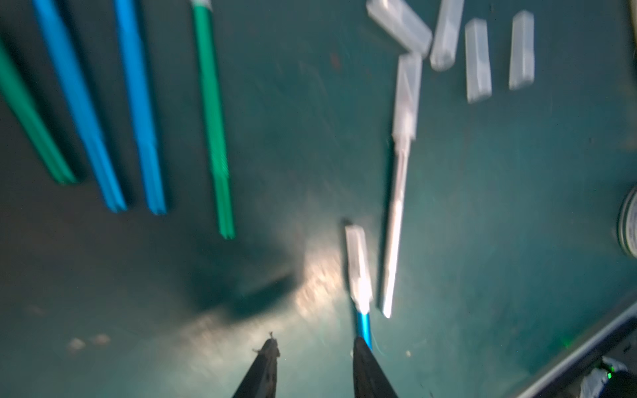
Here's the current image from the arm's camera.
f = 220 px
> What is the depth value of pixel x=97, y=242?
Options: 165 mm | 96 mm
96 mm
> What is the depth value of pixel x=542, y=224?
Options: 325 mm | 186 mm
186 mm
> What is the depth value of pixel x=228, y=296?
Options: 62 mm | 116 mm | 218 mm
116 mm
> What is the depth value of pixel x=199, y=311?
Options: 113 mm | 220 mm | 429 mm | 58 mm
113 mm
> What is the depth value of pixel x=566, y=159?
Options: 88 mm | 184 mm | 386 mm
184 mm
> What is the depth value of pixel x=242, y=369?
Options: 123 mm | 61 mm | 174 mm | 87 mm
123 mm
